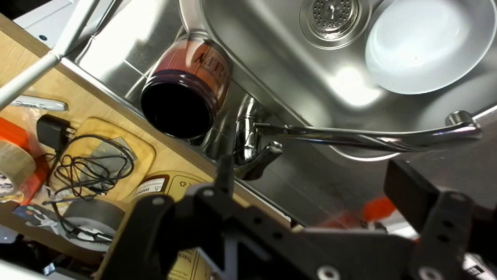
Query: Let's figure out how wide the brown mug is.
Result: 3.4in.
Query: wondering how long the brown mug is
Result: 5.3in.
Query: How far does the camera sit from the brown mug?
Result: 12.2in.
